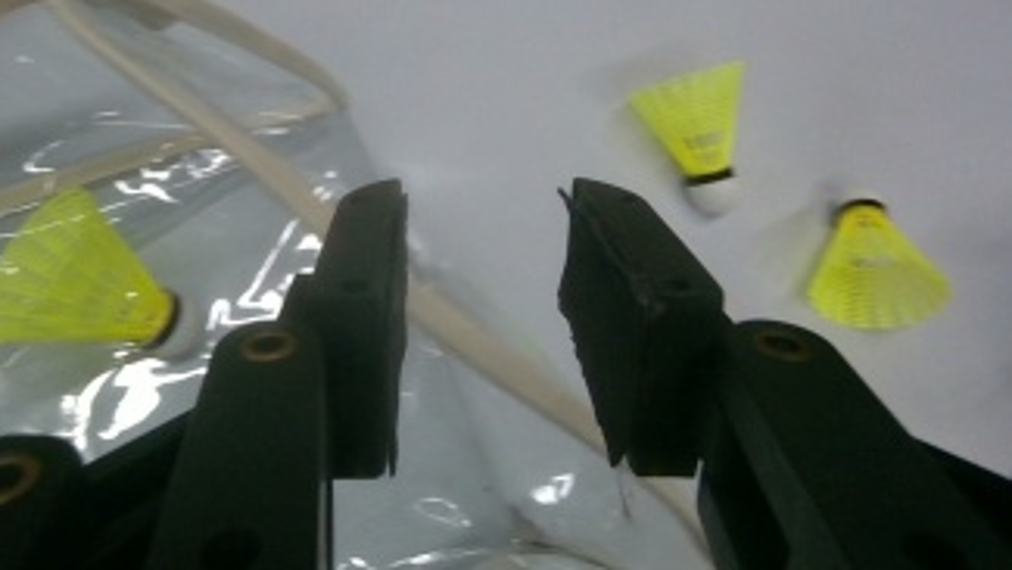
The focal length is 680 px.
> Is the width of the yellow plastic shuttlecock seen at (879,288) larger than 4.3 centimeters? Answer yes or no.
yes
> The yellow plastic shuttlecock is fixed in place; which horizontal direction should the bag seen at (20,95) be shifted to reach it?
right
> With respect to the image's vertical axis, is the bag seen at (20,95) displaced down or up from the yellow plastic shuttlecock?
up
